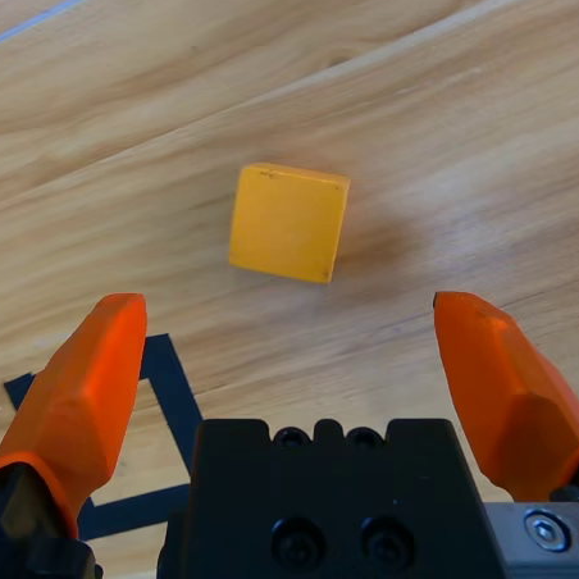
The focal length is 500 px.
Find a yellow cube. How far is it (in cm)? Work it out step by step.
Position in the image: (288, 213)
Endpoints: (234, 211), (340, 231)
Span in the image = √((340 - 234)² + (231 - 211)²) = 108 px
Physical span ≈ 4.0 cm
Distance = focal length · physical span / span in the image = 500 · 4.0 / 108 = 18.5 cm
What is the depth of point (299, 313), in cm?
23.5
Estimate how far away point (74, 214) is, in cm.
24.1
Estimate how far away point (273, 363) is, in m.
0.243
